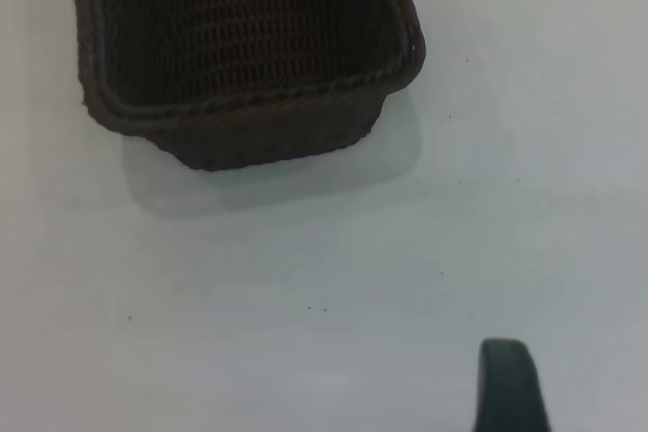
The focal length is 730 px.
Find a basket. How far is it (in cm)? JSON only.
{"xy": [241, 29], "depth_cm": 54.5}
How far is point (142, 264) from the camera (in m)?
0.467
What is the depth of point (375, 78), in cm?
40.4
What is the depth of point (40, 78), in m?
0.536
